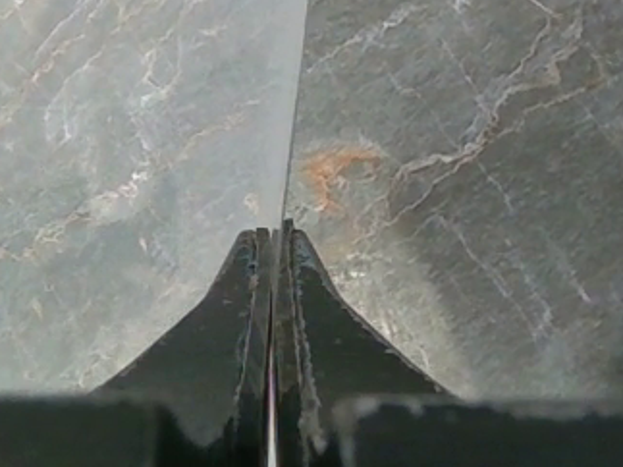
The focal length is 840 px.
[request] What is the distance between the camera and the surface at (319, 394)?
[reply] Around 7.9 centimeters
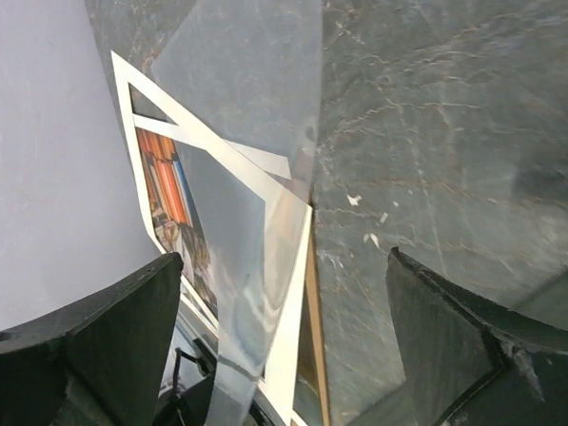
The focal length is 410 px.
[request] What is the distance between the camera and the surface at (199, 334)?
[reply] Around 64.9 centimeters
